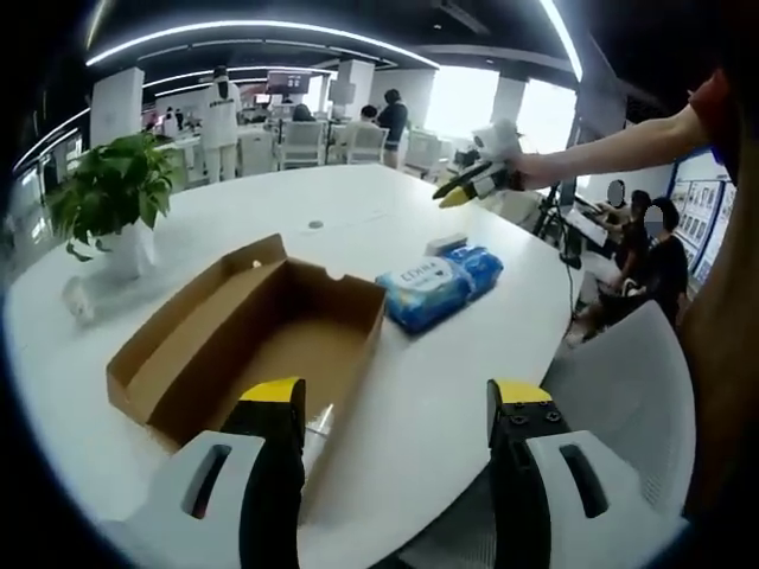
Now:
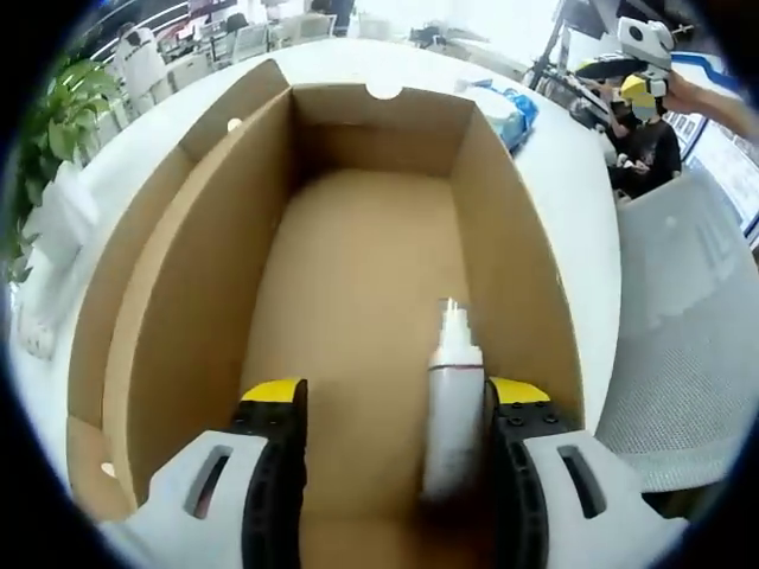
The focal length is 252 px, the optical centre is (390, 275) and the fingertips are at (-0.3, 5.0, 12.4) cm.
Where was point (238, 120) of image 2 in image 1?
[259, 263]
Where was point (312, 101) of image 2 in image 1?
[297, 271]
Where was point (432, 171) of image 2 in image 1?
[360, 327]
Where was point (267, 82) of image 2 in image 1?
[275, 249]
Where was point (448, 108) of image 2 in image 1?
[370, 292]
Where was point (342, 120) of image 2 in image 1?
[312, 285]
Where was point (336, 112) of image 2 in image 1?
[310, 280]
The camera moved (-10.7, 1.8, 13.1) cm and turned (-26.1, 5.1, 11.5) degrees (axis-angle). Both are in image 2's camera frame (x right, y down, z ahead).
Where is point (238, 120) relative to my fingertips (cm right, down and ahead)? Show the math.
In image 1: (259, 263)
Lens distortion: too large to triangulate
Depth ≈ 17.0 cm
Right of the camera ≈ -14.1 cm
Down from the camera ≈ -14.4 cm
Offset = (right, down, depth) - fingertips = (-14.1, -14.4, 17.0) - (-0.3, 5.0, 12.4) = (-13.8, -19.4, 4.6) cm
Between the fingers? no
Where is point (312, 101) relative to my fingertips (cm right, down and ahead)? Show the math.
In image 1: (297, 271)
Lens distortion: too large to triangulate
Depth ≈ 15.9 cm
Right of the camera ≈ -6.2 cm
Down from the camera ≈ -13.9 cm
Offset = (right, down, depth) - fingertips = (-6.2, -13.9, 15.9) - (-0.3, 5.0, 12.4) = (-5.9, -18.9, 3.5) cm
Between the fingers? no
